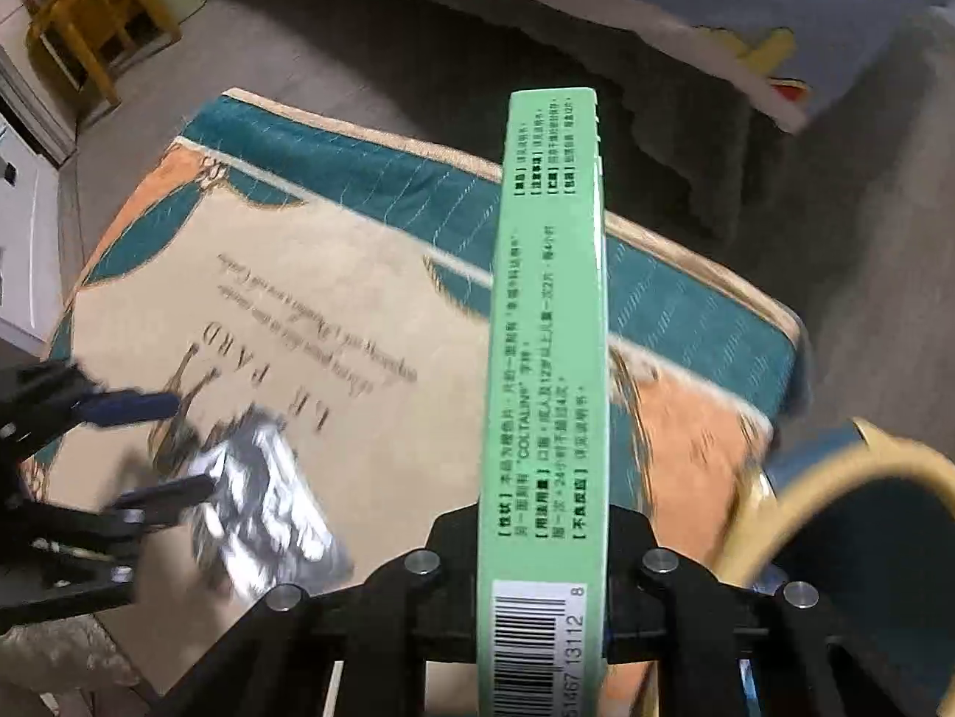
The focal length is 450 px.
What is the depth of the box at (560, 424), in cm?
7.1
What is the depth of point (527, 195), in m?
0.084
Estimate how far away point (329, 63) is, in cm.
61.7
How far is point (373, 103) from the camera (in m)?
0.579
